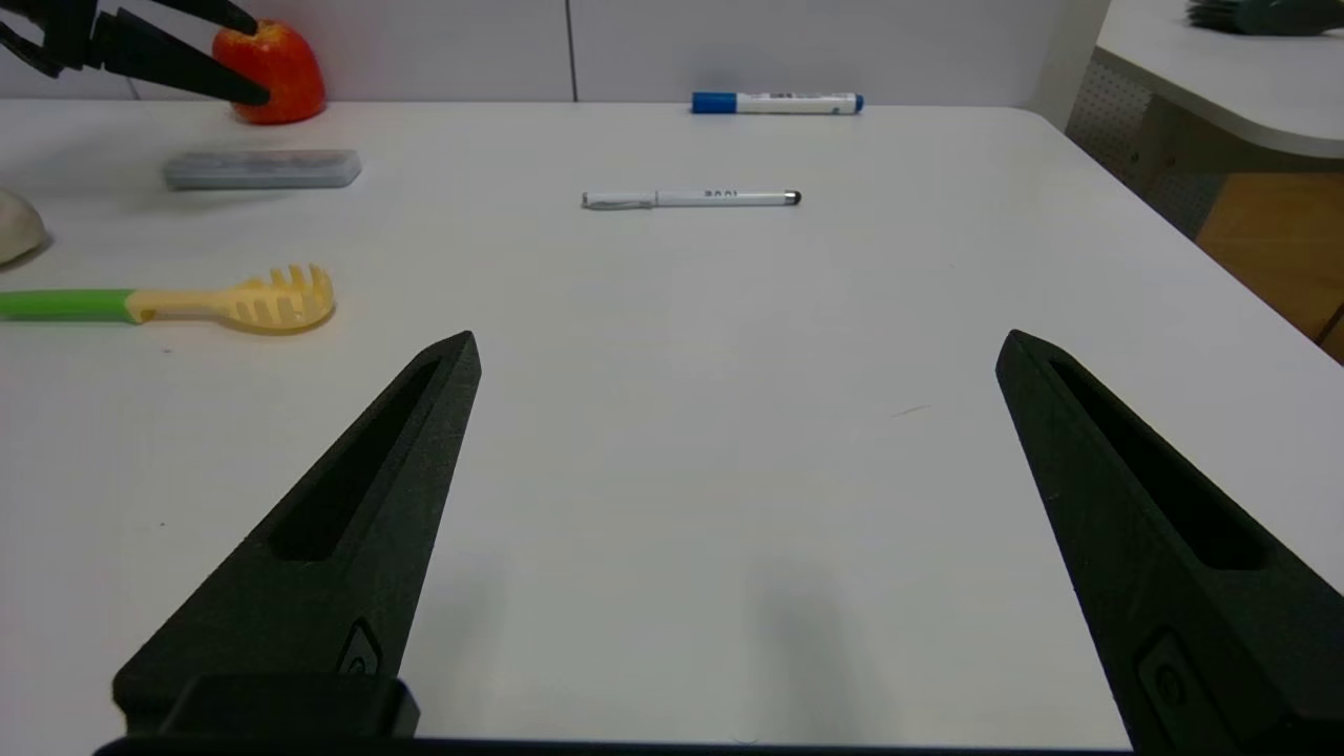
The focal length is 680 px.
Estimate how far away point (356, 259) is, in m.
0.383
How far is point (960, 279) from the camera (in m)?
0.364
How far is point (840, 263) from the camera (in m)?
0.376
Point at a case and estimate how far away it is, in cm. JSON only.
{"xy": [264, 169], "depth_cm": 46.1}
